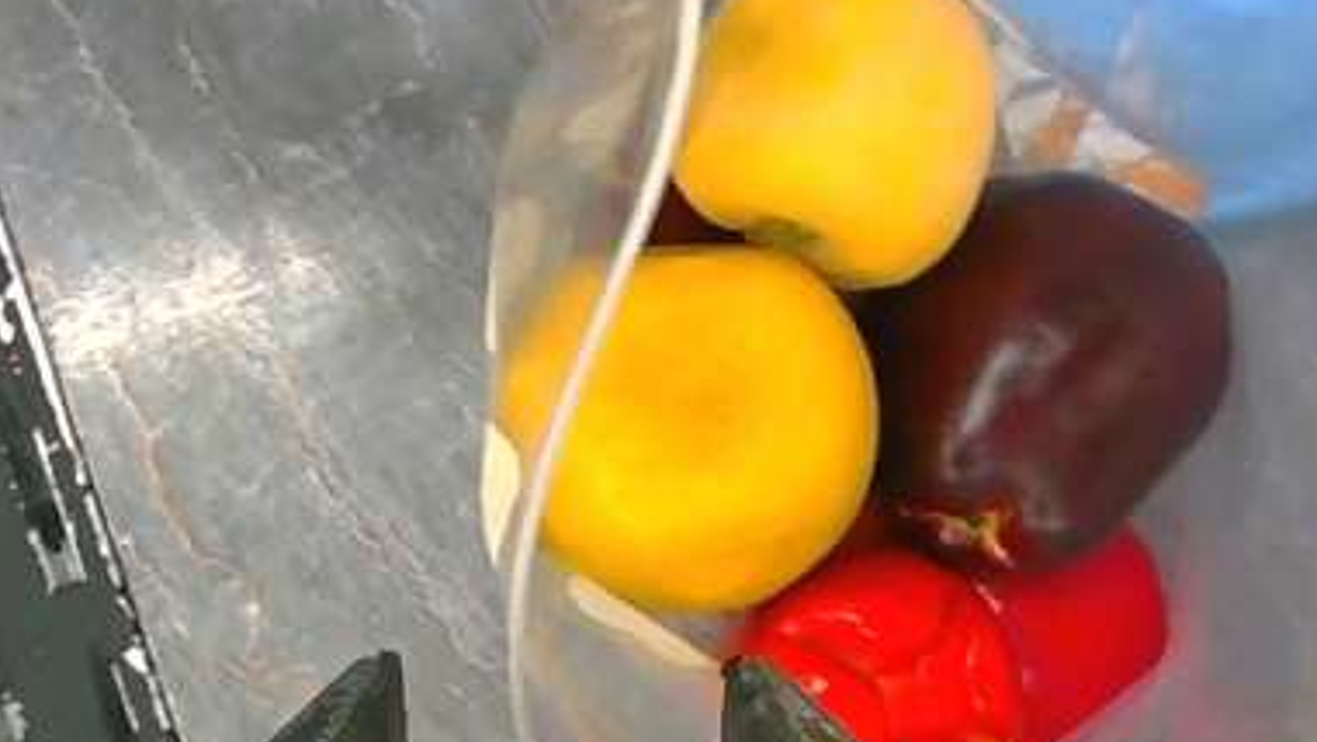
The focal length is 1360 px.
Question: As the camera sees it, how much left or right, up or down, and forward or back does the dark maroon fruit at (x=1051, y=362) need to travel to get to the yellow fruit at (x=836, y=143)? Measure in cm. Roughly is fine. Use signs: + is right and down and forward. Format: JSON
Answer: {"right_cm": -4, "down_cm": -4, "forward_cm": -1}

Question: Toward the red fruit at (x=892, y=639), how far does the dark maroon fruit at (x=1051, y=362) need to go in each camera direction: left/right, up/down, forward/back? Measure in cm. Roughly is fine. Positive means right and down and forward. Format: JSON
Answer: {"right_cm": -3, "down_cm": 5, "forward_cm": 1}

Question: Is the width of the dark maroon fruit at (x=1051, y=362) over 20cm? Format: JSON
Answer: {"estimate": false}

